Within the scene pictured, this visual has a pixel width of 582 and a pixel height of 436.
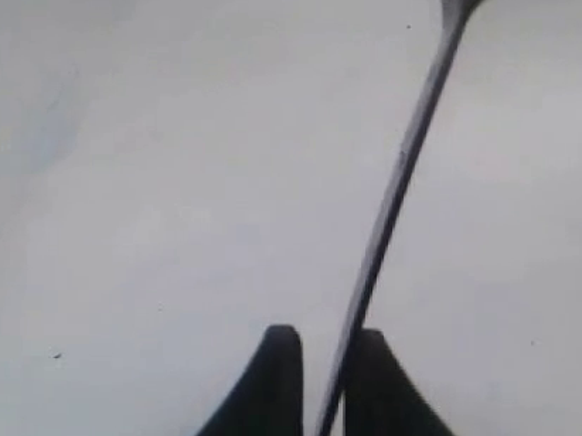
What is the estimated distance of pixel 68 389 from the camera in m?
0.385

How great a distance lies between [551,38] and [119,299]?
0.327 meters

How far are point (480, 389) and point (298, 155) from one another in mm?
197

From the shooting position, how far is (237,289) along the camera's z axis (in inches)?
15.57

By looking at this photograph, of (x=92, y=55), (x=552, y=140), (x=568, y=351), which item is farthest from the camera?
(x=92, y=55)

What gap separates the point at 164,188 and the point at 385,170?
146 millimetres

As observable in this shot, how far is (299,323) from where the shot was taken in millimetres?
371

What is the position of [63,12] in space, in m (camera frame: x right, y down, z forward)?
(-0.207, -0.188, 0.638)

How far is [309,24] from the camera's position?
0.546 meters

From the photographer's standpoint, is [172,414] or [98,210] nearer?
[172,414]

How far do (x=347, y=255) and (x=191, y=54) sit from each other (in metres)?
0.247

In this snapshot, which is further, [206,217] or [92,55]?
[92,55]

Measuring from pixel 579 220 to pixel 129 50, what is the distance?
380 mm

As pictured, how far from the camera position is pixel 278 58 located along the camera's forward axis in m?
0.526

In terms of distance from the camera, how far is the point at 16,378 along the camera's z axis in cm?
39.9

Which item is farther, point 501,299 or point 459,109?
point 459,109

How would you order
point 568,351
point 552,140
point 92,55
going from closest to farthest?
point 568,351 < point 552,140 < point 92,55

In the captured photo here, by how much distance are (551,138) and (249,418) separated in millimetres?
363

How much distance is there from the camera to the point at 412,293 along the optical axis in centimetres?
36.5

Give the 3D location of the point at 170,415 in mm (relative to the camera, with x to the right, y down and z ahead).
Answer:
(-60, 99, 358)

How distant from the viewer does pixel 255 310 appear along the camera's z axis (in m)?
0.383

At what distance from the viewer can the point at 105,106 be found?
0.533 meters

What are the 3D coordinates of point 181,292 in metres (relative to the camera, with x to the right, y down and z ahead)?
(-0.062, 0.042, 0.404)
